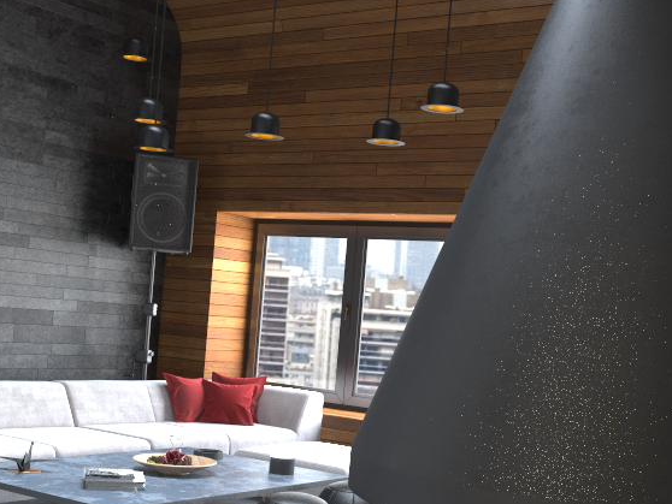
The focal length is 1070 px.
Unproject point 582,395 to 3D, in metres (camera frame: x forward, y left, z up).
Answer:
(1.96, -0.46, -0.27)

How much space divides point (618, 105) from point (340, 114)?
5523mm

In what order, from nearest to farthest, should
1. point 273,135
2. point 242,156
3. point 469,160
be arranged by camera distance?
point 273,135, point 469,160, point 242,156

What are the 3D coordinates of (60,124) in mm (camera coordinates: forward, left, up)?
(7630, 1935, 893)

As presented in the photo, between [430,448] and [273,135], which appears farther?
[273,135]

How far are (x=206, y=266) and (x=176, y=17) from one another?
1976mm

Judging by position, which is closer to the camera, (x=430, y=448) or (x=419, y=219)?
(x=430, y=448)

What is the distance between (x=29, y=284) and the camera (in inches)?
293

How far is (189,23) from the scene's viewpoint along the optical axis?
847cm

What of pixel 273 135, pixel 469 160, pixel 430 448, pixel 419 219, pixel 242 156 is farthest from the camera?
pixel 242 156

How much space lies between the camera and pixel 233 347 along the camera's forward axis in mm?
8427

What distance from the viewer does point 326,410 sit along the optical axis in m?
7.76

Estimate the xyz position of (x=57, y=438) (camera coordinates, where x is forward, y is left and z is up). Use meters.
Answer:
(5.82, 1.52, -1.02)

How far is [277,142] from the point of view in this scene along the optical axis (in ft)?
26.1

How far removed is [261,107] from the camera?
807cm

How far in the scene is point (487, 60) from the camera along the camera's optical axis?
7008mm

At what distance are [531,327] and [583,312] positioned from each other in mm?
104

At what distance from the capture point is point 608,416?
1.93 meters

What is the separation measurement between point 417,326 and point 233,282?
6.15 metres

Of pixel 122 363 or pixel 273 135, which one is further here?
pixel 122 363

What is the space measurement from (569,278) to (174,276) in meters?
6.59

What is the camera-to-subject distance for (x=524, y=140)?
90.5 inches

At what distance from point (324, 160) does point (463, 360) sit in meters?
5.64
